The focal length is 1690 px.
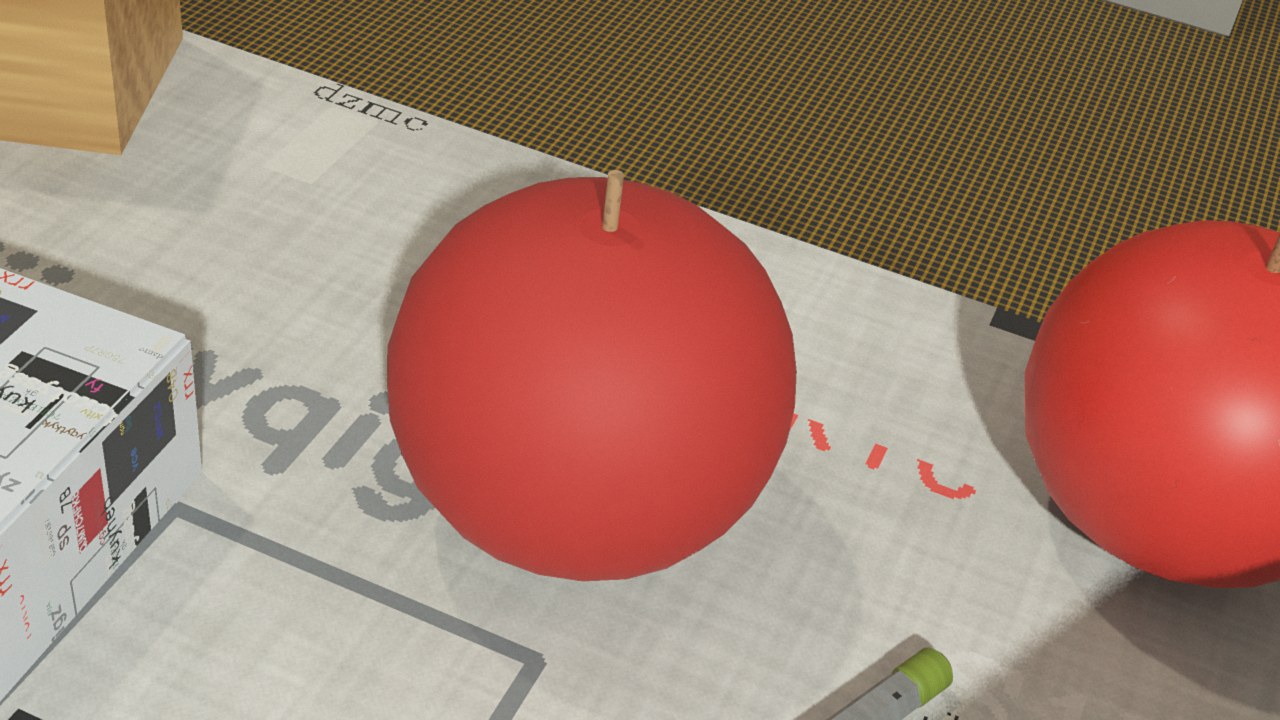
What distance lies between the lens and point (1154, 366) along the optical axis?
28.0cm

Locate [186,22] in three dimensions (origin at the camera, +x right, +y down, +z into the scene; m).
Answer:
(-0.457, -0.340, 1.705)

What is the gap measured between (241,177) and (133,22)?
0.137ft

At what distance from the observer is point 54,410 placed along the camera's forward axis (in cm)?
27.1

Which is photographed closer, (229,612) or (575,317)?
(575,317)

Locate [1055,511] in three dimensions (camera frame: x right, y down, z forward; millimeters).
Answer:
(80, 29, 326)

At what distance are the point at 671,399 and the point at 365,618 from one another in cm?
7.0

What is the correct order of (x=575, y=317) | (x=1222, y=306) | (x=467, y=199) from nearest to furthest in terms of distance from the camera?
(x=575, y=317), (x=1222, y=306), (x=467, y=199)

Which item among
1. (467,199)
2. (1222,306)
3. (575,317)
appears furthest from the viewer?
(467,199)

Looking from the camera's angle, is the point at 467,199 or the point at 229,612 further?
the point at 467,199

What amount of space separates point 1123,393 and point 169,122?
0.746 feet

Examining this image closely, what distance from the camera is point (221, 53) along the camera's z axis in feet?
1.367

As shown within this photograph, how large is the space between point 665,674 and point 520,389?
6.0cm

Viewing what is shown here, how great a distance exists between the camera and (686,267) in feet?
0.879

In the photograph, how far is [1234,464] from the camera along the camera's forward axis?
0.275 m

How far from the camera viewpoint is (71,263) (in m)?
0.350

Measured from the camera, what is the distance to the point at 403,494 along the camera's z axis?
31.1 centimetres

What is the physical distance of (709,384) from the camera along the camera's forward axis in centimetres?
26.3

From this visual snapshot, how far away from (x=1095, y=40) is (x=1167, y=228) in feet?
5.455

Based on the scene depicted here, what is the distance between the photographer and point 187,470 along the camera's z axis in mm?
304

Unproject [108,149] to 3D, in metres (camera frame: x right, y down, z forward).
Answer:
(-0.119, -0.047, 0.380)

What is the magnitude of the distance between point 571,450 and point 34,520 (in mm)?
83
